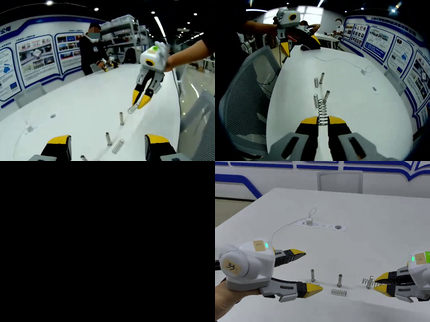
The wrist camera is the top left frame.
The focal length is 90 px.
[request] camera to the surface at column 100, row 79 distance pls
Options: 43.9 cm | 160.3 cm | 67.6 cm | 104.1 cm
[reply] 104.1 cm
[request] closer to camera: the surface at column 124, row 136 or the surface at column 128, row 67?
Options: the surface at column 128, row 67 | the surface at column 124, row 136
[reply] the surface at column 124, row 136
[request] how far apart the surface at column 124, row 136 and the surface at column 77, row 157
Options: 11.2 cm | 27.3 cm | 17.5 cm
[reply] 17.5 cm
